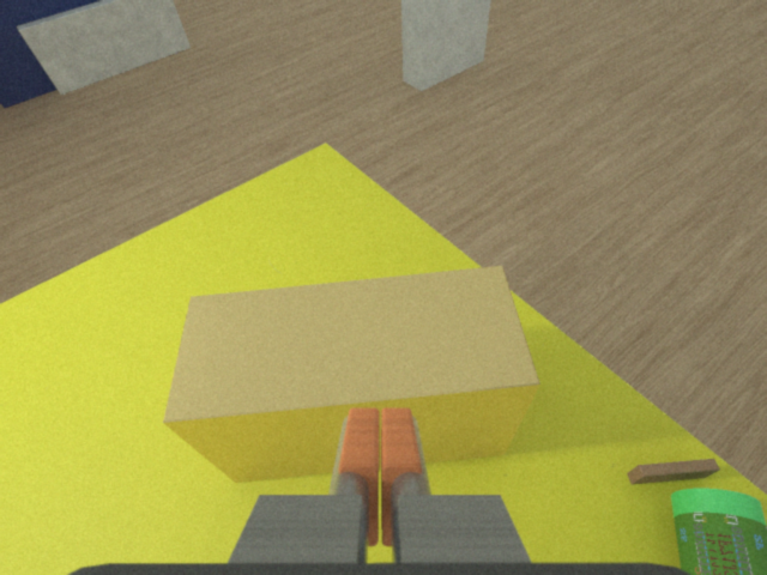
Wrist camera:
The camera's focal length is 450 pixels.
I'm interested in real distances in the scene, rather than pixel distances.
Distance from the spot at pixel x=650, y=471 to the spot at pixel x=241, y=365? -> 11.8 inches
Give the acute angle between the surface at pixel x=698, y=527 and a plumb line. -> 35°
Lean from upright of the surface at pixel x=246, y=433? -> 0°
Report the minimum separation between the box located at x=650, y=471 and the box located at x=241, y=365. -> 3.7 inches
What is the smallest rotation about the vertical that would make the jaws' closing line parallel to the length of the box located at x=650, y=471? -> 4°
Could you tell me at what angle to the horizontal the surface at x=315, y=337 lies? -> 0°
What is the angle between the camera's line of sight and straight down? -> 37°
